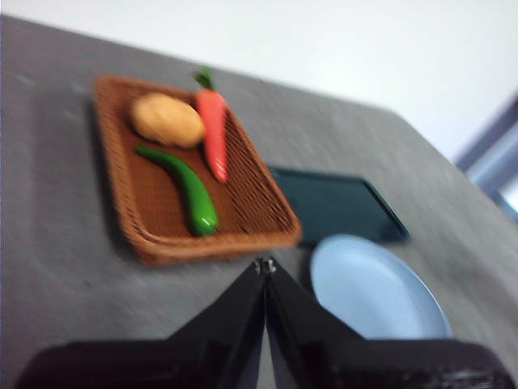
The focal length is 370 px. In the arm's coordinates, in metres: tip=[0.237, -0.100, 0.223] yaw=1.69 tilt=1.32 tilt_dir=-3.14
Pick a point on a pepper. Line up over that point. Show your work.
Pepper: pixel (197, 194)
Where the gripper would land: below the image
Offset right in the image ≈ -0.010 m
Offset up in the image ≈ 0.241 m
Image right, in the arm's axes = (cos(yaw), sin(yaw)) = (cos(1.69), sin(1.69)) = (-0.119, 0.993)
Image up, in the arm's axes = (-sin(yaw), cos(yaw)) = (-0.993, -0.119)
Move = offset right × image right + offset up × image up = -0.010 × (-0.119, 0.993) + 0.241 × (-0.993, -0.119) = (-0.238, -0.039) m
New position = tip + move = (0.237, -0.100) + (-0.238, -0.039) = (-0.001, -0.139) m
Distance to move = √((-0.238)² + (-0.039)²) = 0.241 m
Lined up already (within 0.02 m)? 0.241 ≥ 0.02, so no
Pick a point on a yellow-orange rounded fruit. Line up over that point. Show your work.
Yellow-orange rounded fruit: pixel (167, 119)
Where the gripper would land: below the image
Offset right in the image ≈ -0.071 m
Offset up in the image ≈ 0.342 m
Image right, in the arm's axes = (cos(yaw), sin(yaw)) = (cos(1.69), sin(1.69)) = (-0.119, 0.993)
Image up, in the arm's axes = (-sin(yaw), cos(yaw)) = (-0.993, -0.119)
Move = offset right × image right + offset up × image up = -0.071 × (-0.119, 0.993) + 0.342 × (-0.993, -0.119) = (-0.331, -0.111) m
New position = tip + move = (0.237, -0.100) + (-0.331, -0.111) = (-0.094, -0.211) m
Distance to move = √((-0.331)² + (-0.111)²) = 0.349 m
Lined up already (within 0.02 m)? 0.349 ≥ 0.02, so no
